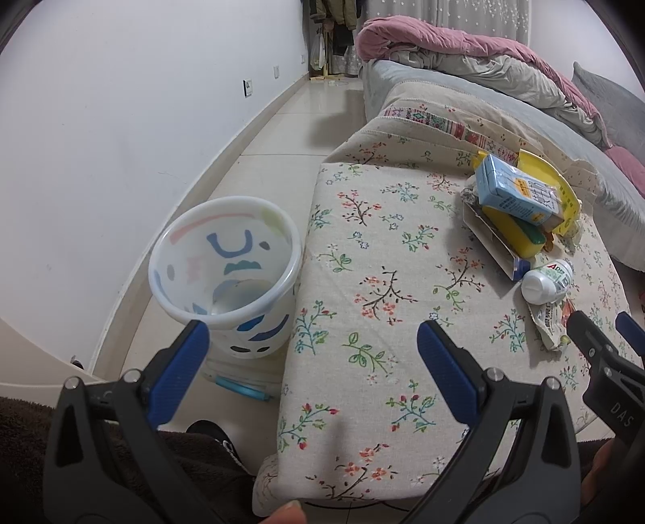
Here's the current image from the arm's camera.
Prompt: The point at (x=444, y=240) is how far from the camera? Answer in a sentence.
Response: The camera sees the point at (x=444, y=240) at a depth of 24.8 centimetres.

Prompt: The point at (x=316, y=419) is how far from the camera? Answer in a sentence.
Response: The camera sees the point at (x=316, y=419) at a depth of 14.8 centimetres.

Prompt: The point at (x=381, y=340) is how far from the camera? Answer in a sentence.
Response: The camera sees the point at (x=381, y=340) at a depth of 18.2 centimetres.

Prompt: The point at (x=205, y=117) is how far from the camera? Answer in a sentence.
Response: The camera sees the point at (x=205, y=117) at a depth of 73.1 centimetres.

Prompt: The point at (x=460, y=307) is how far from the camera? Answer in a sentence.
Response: The camera sees the point at (x=460, y=307) at a depth of 19.6 centimetres.

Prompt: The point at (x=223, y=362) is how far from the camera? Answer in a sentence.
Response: The camera sees the point at (x=223, y=362) at a depth of 35.9 centimetres.

